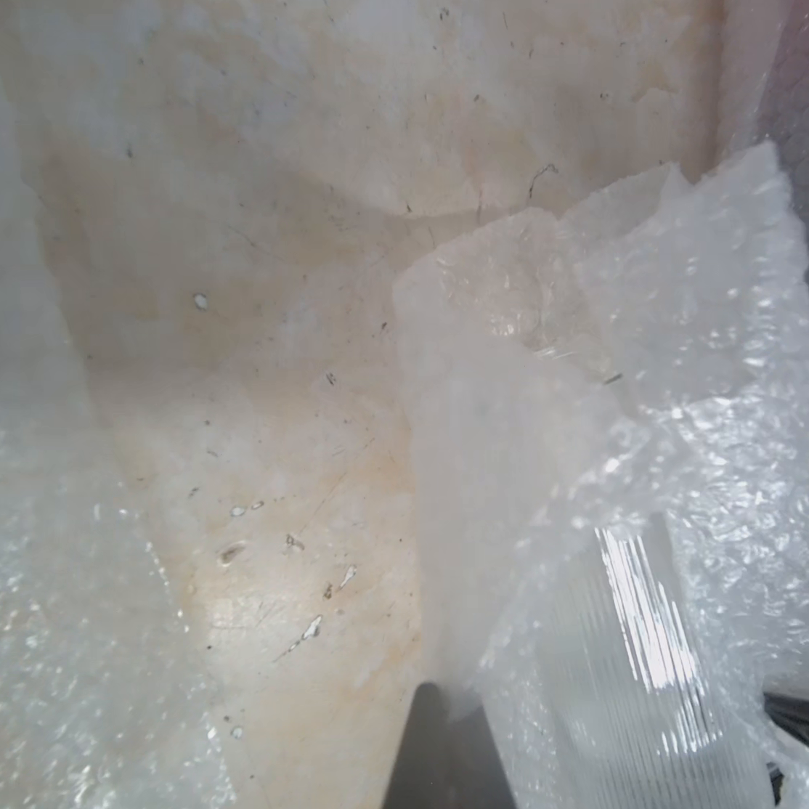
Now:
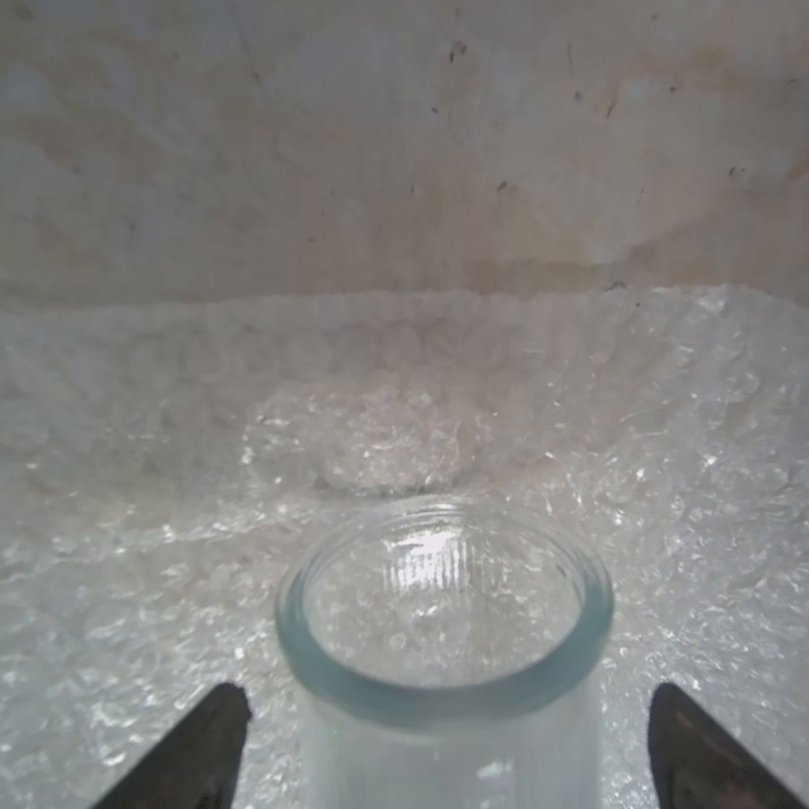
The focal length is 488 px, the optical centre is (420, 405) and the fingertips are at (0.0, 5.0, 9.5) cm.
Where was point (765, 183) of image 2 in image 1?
[620, 103]
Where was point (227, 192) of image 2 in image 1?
[316, 92]
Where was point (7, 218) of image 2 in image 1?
[177, 102]
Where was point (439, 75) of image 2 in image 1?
[435, 27]
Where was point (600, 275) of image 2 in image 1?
[538, 156]
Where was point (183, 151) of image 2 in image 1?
[289, 64]
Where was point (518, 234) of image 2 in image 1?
[488, 129]
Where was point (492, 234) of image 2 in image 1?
[473, 128]
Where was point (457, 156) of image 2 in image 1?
[449, 77]
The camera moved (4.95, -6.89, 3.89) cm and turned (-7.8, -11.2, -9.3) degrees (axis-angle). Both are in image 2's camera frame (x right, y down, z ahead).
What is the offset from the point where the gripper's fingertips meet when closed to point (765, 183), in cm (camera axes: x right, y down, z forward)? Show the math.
In image 1: (620, 103)
Lens distortion: small, but non-square pixels can throw off triangulation
Depth: about 11.8 cm
Right of the camera: about 8.3 cm
Down from the camera: about -5.1 cm
Offset = (right, down, depth) - fingertips = (8.3, -5.1, 11.8) - (0.0, 5.0, 9.5) = (8.3, -10.1, 2.3) cm
Between the fingers? no
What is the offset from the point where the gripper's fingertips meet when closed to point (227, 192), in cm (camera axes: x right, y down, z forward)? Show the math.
In image 1: (316, 92)
Lens distortion: small
With the camera's turn undone = (316, 92) rotated by (7.8, 11.2, 9.3) degrees = (469, -13)
Shift in x = 469 - 227 = 242 px
Pixels from centre = 469 - 420 = 49 px
Depth = (focal length * move right - pixels from centre * move ahead) / shift = (488 * 4.95 - 49 * 3.89) / 242 = (2415.6 - 190.61) / 242 = 2224.99 / 242 = 9.2 cm
Right of the camera: about -3.7 cm
Down from the camera: about -3.8 cm
Offset = (right, down, depth) - fingertips = (-3.7, -3.8, 9.2) - (0.0, 5.0, 9.5) = (-3.7, -8.8, -0.3) cm
Between the fingers? no
